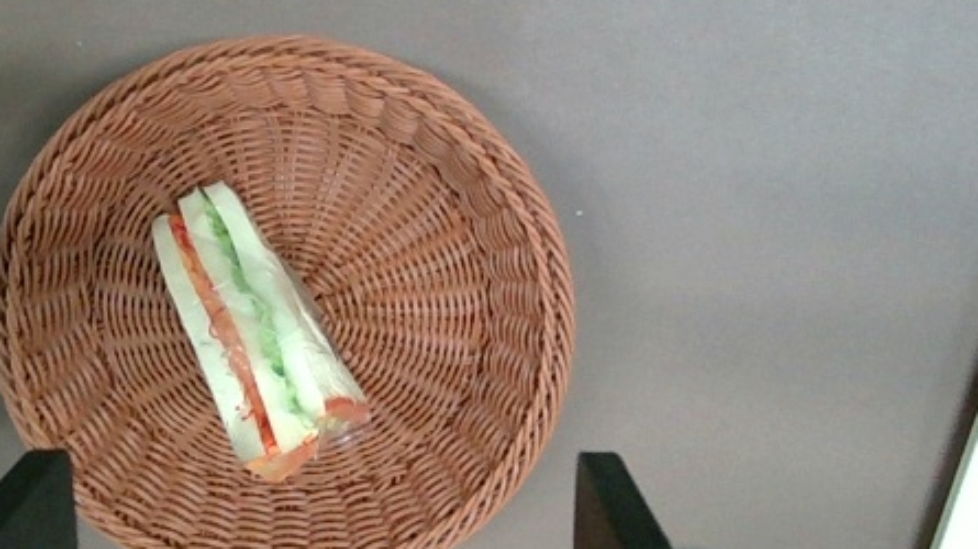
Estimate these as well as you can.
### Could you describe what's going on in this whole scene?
A round, brown woven basket sits on a gray surface with a wrapped sandwich lying inside it, showing layers of white bread with green and reddish fillings. Two dark gripper fingers poke in from the bottom edge, and the right side of the surface is mostly empty.

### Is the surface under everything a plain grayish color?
Yes, the surface is a plain gray.

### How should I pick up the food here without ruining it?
Grip it gently around its sides and lift it slowly, since squeezing hard could crush the soft bread and push out the filling.

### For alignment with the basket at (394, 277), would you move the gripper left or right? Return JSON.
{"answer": "right"}

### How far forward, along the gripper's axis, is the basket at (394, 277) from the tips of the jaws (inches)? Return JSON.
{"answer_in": 11.8}

